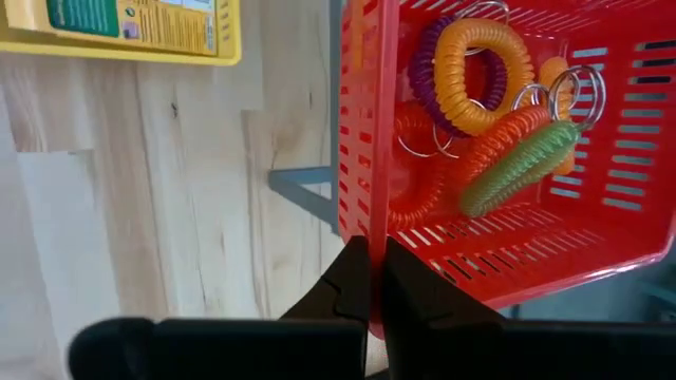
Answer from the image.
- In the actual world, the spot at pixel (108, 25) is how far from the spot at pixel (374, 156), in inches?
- around 8.3 in
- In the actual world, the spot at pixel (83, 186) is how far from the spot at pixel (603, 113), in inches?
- around 13.7 in
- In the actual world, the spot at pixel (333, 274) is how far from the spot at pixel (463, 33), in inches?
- around 5.0 in
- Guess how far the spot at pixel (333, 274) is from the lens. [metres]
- around 0.076 m
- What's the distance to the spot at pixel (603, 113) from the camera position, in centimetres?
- around 19.0 cm
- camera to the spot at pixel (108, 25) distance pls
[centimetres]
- around 20.8 cm
